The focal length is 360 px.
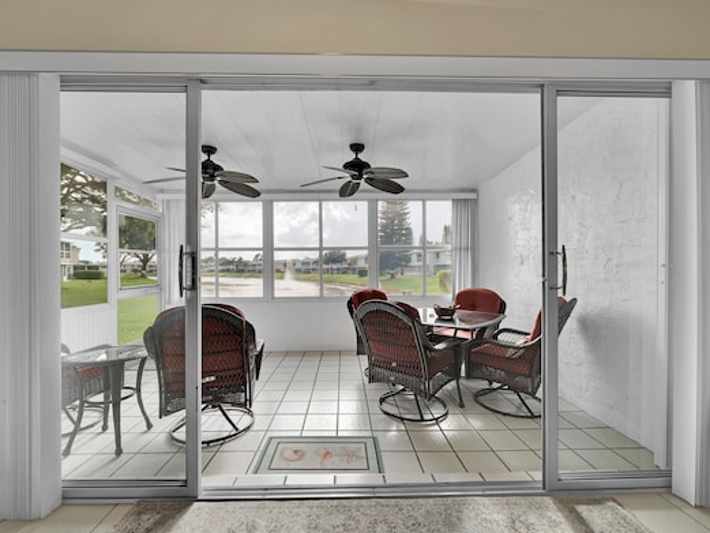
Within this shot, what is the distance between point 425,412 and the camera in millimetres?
3044

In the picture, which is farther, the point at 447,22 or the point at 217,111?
the point at 217,111

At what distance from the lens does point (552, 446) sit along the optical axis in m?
1.91

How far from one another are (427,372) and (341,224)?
340 centimetres

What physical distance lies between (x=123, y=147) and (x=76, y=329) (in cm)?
108

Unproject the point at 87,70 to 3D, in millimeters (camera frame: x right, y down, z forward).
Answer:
(-1288, -945, 1732)

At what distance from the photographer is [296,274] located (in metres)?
5.72

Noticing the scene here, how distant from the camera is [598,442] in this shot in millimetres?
2110

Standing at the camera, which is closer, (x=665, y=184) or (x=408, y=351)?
(x=665, y=184)

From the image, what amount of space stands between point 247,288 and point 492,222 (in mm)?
3787

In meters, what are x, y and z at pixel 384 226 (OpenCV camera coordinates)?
(0.47, -0.63, 5.76)

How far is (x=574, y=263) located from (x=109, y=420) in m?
2.78

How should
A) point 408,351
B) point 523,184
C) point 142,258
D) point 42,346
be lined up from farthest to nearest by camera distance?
point 523,184
point 408,351
point 142,258
point 42,346

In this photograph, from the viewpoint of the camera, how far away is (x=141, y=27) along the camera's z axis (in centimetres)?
177

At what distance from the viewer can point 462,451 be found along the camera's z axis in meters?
2.40

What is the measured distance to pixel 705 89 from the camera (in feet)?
6.11

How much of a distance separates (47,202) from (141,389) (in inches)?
41.9

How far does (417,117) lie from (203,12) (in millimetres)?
1859

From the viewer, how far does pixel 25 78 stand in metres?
1.72

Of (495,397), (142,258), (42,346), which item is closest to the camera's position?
(42,346)

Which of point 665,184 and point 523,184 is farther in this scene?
point 523,184

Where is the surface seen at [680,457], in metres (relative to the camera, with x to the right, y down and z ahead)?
(1.69, 0.99, 1.92)

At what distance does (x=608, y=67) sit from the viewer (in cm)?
185
